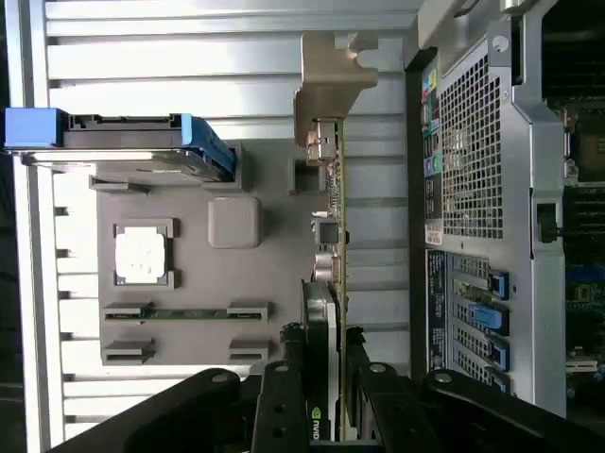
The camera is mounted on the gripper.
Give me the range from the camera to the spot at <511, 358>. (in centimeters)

That's 20.3 centimetres.

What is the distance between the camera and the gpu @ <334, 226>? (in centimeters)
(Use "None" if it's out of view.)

The depth is 15.2 centimetres.

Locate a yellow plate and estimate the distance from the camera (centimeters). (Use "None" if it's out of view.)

None

